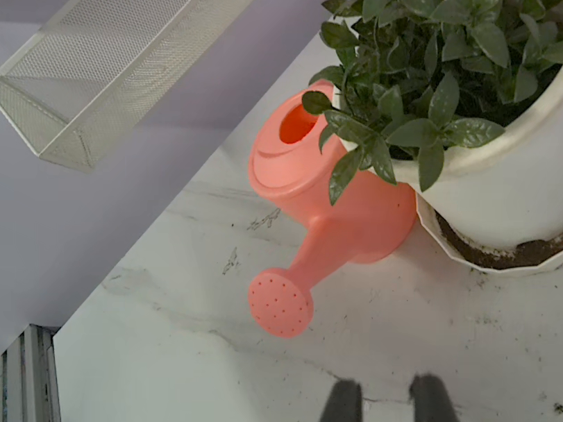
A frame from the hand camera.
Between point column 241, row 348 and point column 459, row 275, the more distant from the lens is point column 241, row 348.
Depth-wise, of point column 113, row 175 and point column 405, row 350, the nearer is point column 405, row 350.
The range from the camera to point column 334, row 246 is 35 centimeters.
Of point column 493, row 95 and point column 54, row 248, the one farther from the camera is point column 54, row 248.
